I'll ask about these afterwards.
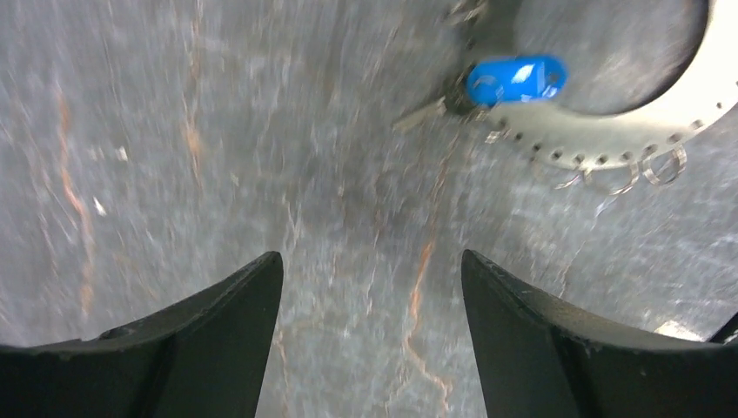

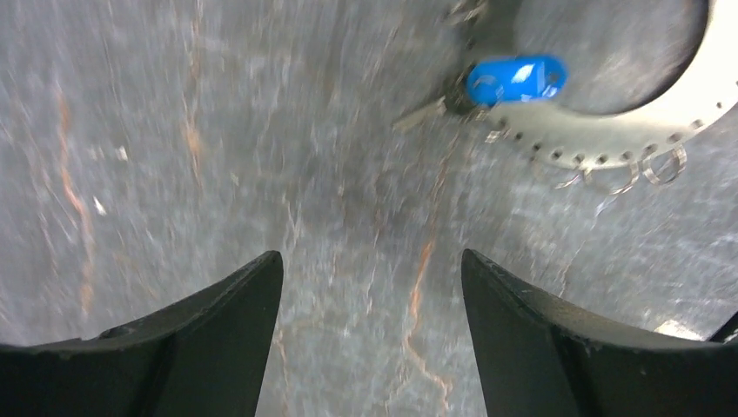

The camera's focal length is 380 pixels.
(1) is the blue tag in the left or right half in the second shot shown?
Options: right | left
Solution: right
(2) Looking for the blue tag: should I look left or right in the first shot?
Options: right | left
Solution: right
